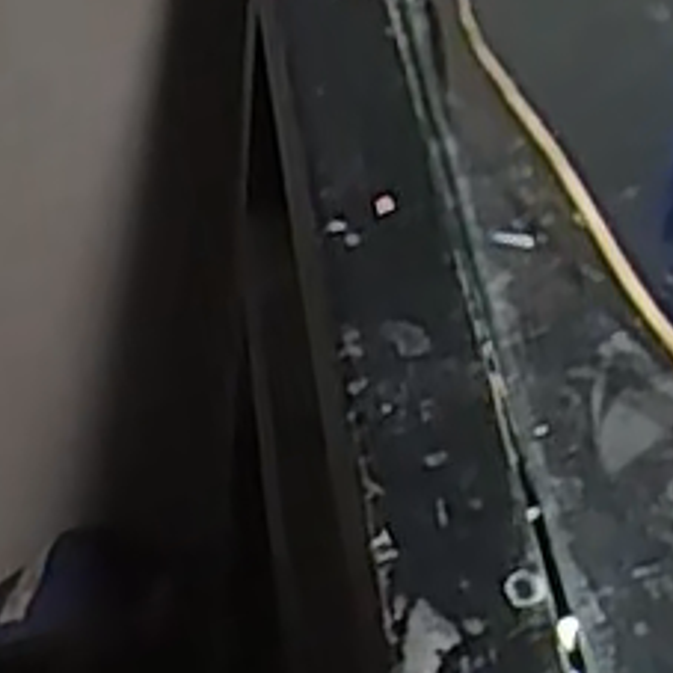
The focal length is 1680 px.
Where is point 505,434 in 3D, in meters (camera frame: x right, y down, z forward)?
(0.036, 0.021, 0.361)

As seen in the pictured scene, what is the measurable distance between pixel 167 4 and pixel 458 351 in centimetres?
42.3

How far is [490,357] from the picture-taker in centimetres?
38.2

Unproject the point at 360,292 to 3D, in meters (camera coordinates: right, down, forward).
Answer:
(0.005, -0.010, 0.399)

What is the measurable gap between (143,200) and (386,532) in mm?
545

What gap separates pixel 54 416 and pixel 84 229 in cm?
15.6

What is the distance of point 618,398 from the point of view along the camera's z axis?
370mm

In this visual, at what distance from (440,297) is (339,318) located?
24mm

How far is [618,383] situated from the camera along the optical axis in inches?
14.80

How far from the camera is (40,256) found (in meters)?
0.89

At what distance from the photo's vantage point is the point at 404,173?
430mm

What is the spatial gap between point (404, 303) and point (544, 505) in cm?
7.0

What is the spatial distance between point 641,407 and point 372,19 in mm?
170

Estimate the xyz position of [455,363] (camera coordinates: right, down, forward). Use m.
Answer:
(0.026, 0.006, 0.379)

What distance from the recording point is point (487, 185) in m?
0.43

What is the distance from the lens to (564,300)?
39.7 cm

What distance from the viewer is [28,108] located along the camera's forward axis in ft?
2.65

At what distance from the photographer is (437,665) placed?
12.25 inches

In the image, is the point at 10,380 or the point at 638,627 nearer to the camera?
the point at 638,627
